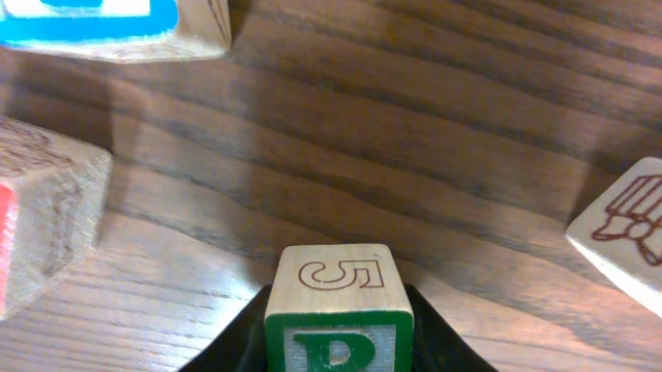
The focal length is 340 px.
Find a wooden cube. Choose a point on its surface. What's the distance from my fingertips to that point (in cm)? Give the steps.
Where the fingertips would meet: at (330, 305), depth ≈ 9.5 cm
Wooden cube: at (338, 318), depth ≈ 6.9 cm
Forward = object depth - fingertip depth = 6.9 - 9.5 = -2.6 cm
Right of the fingertips ≈ 0.2 cm
Down from the fingertips ≈ -0.6 cm
Total distance = √(forward² + right² + down²) = √((-2.6)² + 0.2² + (-0.6)²) = 2.7 cm
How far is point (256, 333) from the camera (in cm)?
7.1
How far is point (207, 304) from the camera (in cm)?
10.0
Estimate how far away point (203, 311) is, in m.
0.100
